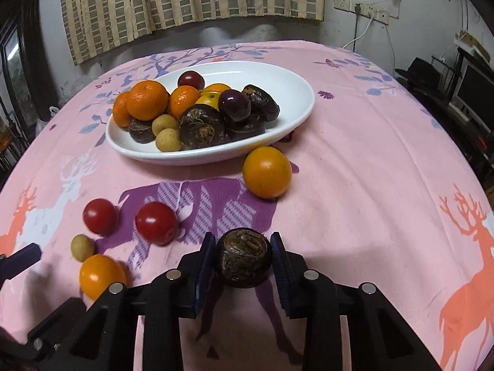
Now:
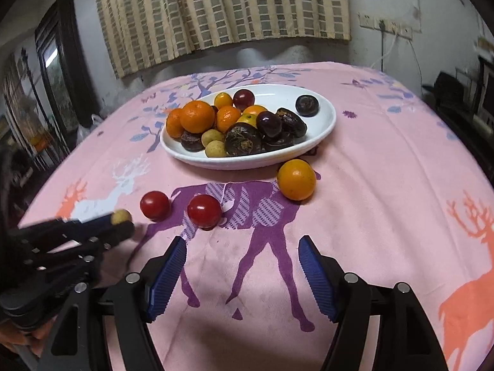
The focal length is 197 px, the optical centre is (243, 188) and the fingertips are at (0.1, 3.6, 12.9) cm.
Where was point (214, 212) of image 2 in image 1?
[167, 225]
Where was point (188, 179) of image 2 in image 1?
[138, 178]
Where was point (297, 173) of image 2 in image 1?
[267, 164]
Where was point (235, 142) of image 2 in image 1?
[191, 128]
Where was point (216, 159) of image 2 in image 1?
[167, 154]
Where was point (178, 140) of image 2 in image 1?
[126, 129]
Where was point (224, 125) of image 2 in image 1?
[178, 109]
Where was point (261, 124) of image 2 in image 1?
[224, 106]
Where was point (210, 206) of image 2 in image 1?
[162, 217]
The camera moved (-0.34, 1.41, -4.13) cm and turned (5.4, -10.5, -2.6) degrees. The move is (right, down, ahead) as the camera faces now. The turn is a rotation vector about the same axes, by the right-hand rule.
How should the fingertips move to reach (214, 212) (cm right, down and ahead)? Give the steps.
In image 1: (167, 225)
Lens distortion: small
Corrected for the turn = (167, 225) rotated by (-5.4, 10.5, 2.6) degrees = (203, 240)
Parallax in y = 240 - 212 = 28 px
Pixels from centre = 240 - 188 = 52 px
Depth = (focal length · move down - pixels from centre · move ahead) / parallax = (197 · 1.41 - 52 · (-4.13)) / 28 = (277.77 - (-214.76)) / 28 = 492.53 / 28 = 17.6 cm
Right of the camera = (x - centre x) · depth / focal length = (214 - 243) · 17.6 / 197 = -2.6 cm
Down from the camera = (y - centre y) · depth / focal length = (212 - 188) · 17.6 / 197 = 2.1 cm
From the fingertips = (right, down, depth) - fingertips = (-2.6, 2.1, 17.6) - (0.1, 3.6, 12.9) = (-2.7, -1.5, 4.7) cm
Between the fingers? no
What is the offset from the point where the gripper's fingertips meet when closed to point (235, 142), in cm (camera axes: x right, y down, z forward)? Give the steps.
In image 1: (191, 128)
Lens distortion: small
Corrected for the turn = (191, 128) rotated by (-5.4, 10.5, 2.6) degrees = (231, 148)
Parallax in y = 148 - 142 = 6 px, too small to triangulate
Depth by eye ≈ 20.3 cm
Right of the camera ≈ -0.9 cm
Down from the camera ≈ -4.9 cm
From the fingertips = (right, down, depth) - fingertips = (-0.9, -4.9, 20.3) - (0.1, 3.6, 12.9) = (-1.0, -8.5, 7.4) cm
Between the fingers? no
